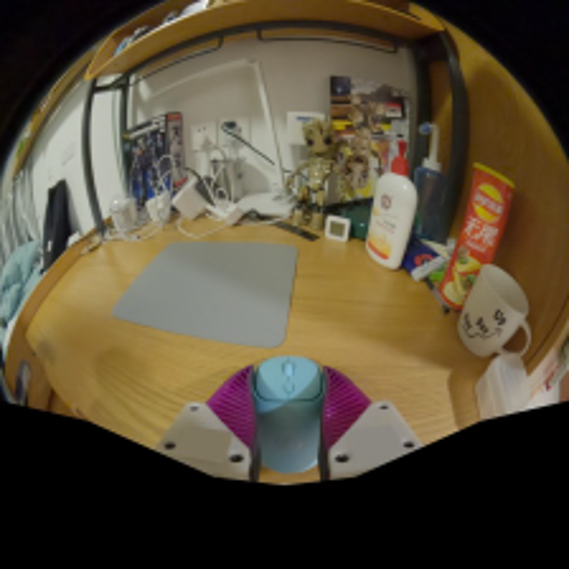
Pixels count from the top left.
[request] Determine the additional camera distance of the surface at (458,356) over the surface at (430,417). Give it in centimetres. No need to be exact.
[reply] 5
[request] Determine the additional camera distance of the surface at (298,186) over the surface at (212,344). Give it in centimetres. No need to be exact.
[reply] 24
[request] Determine the additional camera distance of the surface at (166,168) over the surface at (351,290). Give it in centimetres. No need to be exact.
[reply] 20
[request] How much distance lies between the surface at (351,290) and the surface at (430,417), point to point? Give it in centimetres. No need to be exact.
[reply] 20
[request] Now find how far the surface at (166,168) is from the surface at (212,344). Give it in centimetres. No need to be exact.
[reply] 53
[request] From the camera, how far is the surface at (199,224)? Give it in centimetres. No need to be exact.
[reply] 48
[request] I need the actual distance from the surface at (298,186) to the surface at (458,356), not the on-screen one. Give it in centimetres. No need to be exact.
[reply] 45
